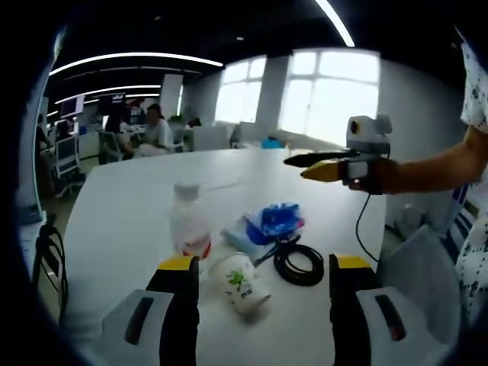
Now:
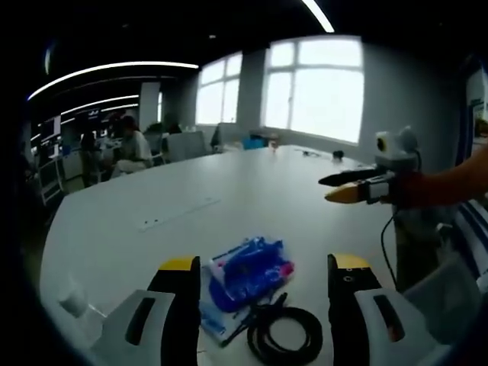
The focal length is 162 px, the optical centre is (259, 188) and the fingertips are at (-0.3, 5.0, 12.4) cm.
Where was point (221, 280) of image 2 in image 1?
[257, 223]
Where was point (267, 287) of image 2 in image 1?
[287, 231]
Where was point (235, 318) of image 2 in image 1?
[265, 248]
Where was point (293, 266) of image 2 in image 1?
[304, 221]
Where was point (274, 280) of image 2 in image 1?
[291, 228]
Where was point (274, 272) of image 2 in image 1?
[292, 223]
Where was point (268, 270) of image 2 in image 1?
[287, 221]
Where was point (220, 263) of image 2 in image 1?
[254, 216]
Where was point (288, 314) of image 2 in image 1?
[300, 250]
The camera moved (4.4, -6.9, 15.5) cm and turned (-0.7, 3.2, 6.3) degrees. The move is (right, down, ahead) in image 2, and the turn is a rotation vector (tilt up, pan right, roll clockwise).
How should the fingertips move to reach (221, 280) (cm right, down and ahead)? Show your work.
Match in image 1: (257, 223)
Lens distortion: too large to triangulate
Depth by eye ≈ 22.7 cm
Right of the camera ≈ -6.1 cm
Down from the camera ≈ 15.0 cm
Offset = (right, down, depth) - fingertips = (-6.1, 15.0, 22.7) - (-0.3, 5.0, 12.4) = (-5.8, 10.0, 10.3) cm
Would closing now pinch that exact spot? no
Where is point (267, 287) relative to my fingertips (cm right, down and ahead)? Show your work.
Match in image 1: (287, 231)
Lens distortion: too large to triangulate
Depth by eye ≈ 23.3 cm
Right of the camera ≈ 1.3 cm
Down from the camera ≈ 16.3 cm
Offset = (right, down, depth) - fingertips = (1.3, 16.3, 23.3) - (-0.3, 5.0, 12.4) = (1.6, 11.3, 10.9) cm
Would closing now pinch that exact spot? no
